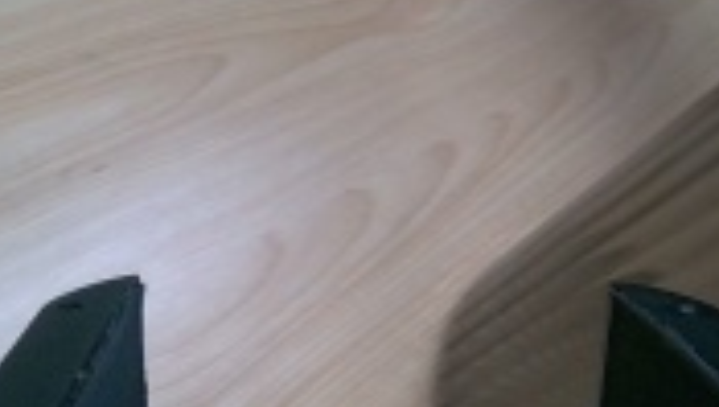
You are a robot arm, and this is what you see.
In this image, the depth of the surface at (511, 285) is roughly two hundred sixty-four millimetres.
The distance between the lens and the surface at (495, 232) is three hundred twenty-five millimetres.
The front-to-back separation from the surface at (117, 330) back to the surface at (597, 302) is one hundred thirty-five millimetres.
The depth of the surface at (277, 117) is two hundred ninety-seven millimetres.
